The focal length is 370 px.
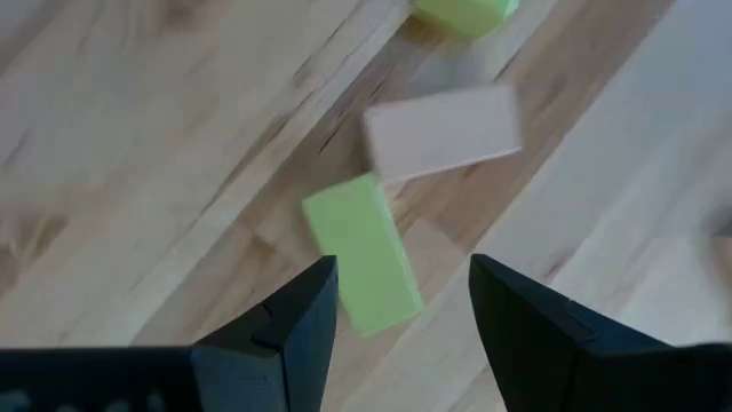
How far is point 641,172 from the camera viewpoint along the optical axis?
180 millimetres

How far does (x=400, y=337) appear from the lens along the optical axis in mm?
165

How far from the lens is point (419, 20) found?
0.488ft

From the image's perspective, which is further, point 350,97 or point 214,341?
point 350,97

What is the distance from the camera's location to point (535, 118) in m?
0.165

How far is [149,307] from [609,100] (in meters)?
0.217

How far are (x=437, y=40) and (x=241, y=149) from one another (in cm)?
9.0

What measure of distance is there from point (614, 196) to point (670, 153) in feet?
0.122

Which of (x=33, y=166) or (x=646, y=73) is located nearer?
(x=33, y=166)

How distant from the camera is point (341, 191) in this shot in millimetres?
150

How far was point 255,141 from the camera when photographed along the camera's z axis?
0.463 ft

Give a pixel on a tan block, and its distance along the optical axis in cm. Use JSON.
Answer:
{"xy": [444, 131], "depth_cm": 15.5}

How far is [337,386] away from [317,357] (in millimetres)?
91

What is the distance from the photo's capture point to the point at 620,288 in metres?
0.186

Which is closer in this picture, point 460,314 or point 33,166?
point 33,166

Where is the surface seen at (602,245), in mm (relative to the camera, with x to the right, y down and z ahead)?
(113, 18, 181)

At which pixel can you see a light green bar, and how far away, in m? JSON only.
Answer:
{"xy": [360, 252], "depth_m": 0.155}

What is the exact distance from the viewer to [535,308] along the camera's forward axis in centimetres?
7.1

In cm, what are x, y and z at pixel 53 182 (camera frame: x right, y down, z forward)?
(-11.2, -0.9, 12.9)
